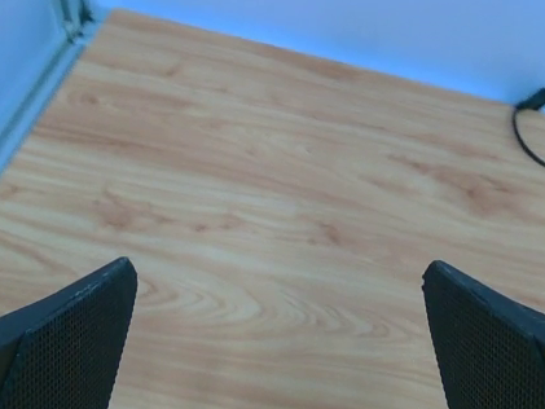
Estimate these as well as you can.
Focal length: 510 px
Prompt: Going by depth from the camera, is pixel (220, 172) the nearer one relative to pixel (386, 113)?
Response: Yes.

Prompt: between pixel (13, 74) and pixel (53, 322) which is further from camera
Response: Pixel (13, 74).

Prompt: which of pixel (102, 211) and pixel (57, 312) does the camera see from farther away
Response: Pixel (102, 211).

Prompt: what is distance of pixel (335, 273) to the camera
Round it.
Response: 42 centimeters.

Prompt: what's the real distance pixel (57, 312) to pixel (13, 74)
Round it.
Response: 48 centimeters.

